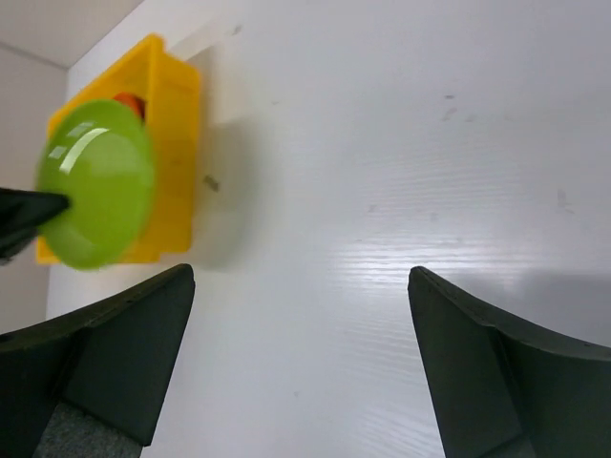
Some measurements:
Question: If the image centre were the origin and the x-axis pointed right, would the green plate seen at x=96, y=182's x value be positive or negative?
Answer: Negative

Question: If I add a logo on one half, which half makes it overlap the green plate seen at x=96, y=182, left or right?
Answer: Left

Question: If the camera were level and pointing due south, would the bin seen at x=177, y=125 be toward the west or east?
Answer: East

Question: If you stood where the camera is, facing the same way, which way, left or right, would you turn your head to look straight at the bin seen at x=177, y=125?
Answer: Left

